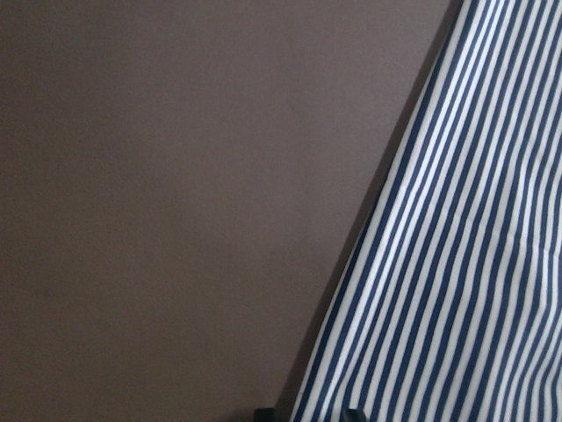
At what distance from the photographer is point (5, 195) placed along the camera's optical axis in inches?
5.78

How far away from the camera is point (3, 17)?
14.8 cm

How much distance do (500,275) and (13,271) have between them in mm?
204

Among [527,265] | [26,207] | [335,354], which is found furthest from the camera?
[527,265]

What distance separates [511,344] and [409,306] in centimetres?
5.4

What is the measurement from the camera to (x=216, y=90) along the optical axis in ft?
0.537

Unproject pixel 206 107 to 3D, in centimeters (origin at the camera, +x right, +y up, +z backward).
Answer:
(-3.0, 4.2, -16.3)

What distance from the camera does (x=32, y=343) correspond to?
0.483 ft

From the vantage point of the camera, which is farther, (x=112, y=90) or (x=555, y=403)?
(x=555, y=403)

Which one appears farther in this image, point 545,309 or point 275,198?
point 545,309

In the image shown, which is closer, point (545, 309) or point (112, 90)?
point (112, 90)

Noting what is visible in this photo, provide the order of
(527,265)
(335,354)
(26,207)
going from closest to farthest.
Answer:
(26,207) → (335,354) → (527,265)

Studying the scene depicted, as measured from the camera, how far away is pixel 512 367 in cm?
18.8

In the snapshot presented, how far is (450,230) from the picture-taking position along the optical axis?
187 mm

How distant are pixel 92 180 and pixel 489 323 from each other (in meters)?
0.181

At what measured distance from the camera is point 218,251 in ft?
0.532

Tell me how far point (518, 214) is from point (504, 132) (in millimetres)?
41

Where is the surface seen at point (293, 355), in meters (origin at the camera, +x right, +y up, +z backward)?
(0.005, -0.058, -0.167)

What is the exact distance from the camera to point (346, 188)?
17.4 centimetres

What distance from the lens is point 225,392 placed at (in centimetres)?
16.1

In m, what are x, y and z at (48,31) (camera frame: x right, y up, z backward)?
(-0.087, 0.068, -0.151)

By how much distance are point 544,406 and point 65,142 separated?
9.54 inches

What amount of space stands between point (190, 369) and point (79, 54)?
12.8cm
